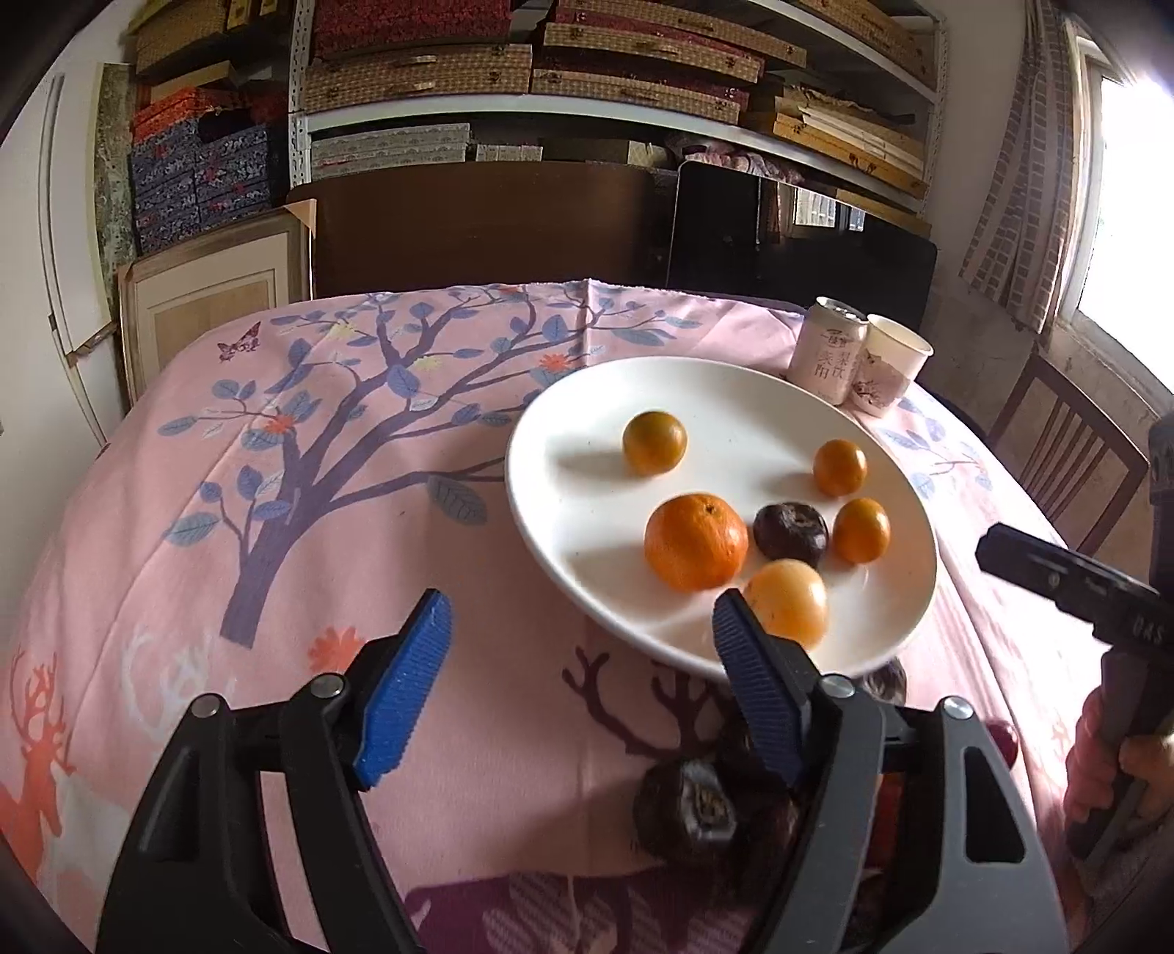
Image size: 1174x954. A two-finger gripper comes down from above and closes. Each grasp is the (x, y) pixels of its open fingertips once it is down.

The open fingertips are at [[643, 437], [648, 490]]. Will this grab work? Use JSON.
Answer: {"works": true}

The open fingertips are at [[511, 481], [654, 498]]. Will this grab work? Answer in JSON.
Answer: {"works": false, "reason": "misses"}

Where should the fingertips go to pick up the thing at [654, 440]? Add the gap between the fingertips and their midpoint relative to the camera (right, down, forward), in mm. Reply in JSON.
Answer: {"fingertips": [[591, 434], [712, 489]], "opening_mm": 81, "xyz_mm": [41, -13, 266]}

